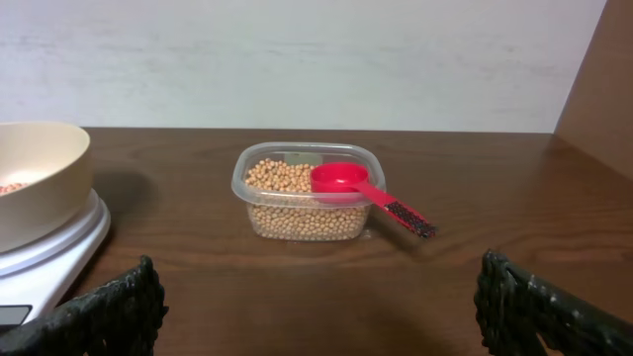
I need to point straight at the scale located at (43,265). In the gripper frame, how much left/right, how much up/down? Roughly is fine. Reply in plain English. Go 24 cm to the left and 12 cm down.
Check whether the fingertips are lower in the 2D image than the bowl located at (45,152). Yes.
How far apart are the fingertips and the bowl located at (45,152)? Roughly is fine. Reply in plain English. I'd put it at 39 cm.
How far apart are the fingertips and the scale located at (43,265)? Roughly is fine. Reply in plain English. I'd put it at 30 cm.
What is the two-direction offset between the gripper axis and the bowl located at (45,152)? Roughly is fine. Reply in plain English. In the end effector's frame, pointing the fingers straight at the bowl located at (45,152) calls for a shift of 30 cm to the left and 5 cm down.
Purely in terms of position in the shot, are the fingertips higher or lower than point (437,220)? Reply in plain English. In the shot, the fingertips appear lower than point (437,220).
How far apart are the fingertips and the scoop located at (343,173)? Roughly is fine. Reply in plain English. I'd put it at 28 cm.
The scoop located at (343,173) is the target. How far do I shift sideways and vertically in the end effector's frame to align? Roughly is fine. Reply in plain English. The in-plane displacement from the gripper axis to the scoop located at (343,173) amounts to 3 cm to the right and 8 cm down.
